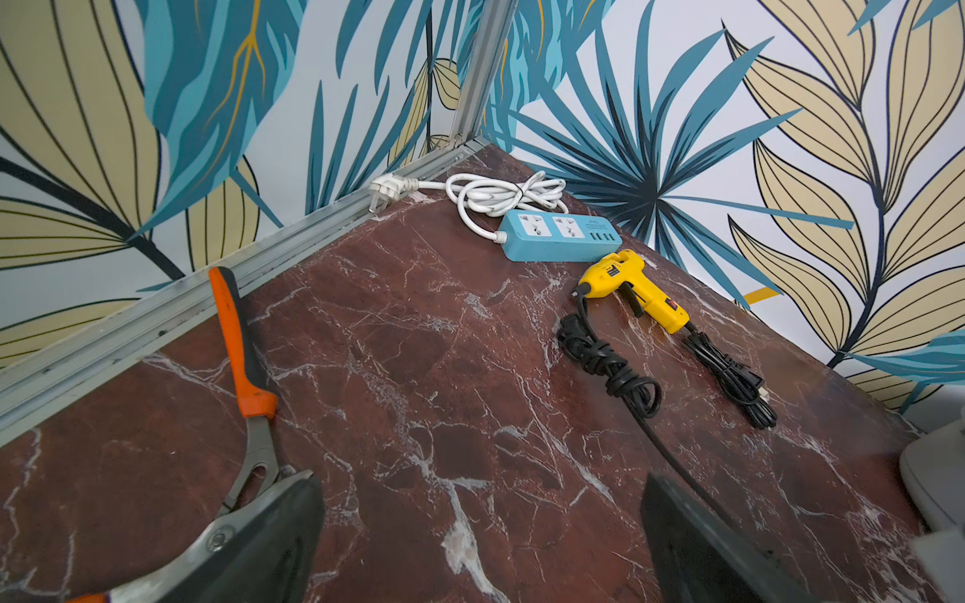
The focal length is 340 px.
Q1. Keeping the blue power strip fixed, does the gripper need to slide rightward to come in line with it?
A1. yes

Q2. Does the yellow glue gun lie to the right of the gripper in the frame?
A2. yes

